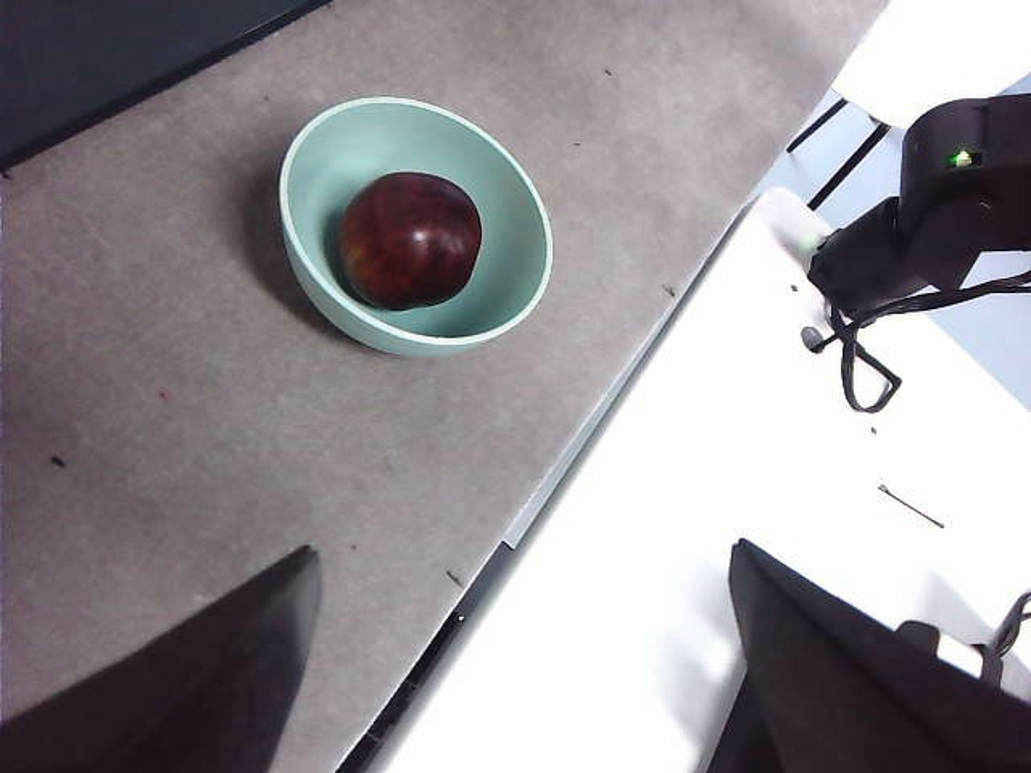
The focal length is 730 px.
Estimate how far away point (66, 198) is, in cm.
30.4
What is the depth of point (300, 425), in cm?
31.4
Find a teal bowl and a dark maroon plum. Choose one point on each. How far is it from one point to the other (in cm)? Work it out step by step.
Teal bowl: pixel (363, 140), depth ≈ 33.8 cm
Dark maroon plum: pixel (409, 229), depth ≈ 30.8 cm
Offset across the image ≈ 5.4 cm
Depth offset = 33.8 − 30.8 = 3.0 cm
Distance = √(offset across the image² + depth offset²) = √(5.4² + 3.0²) = 6.2 cm
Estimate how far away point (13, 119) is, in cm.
30.1
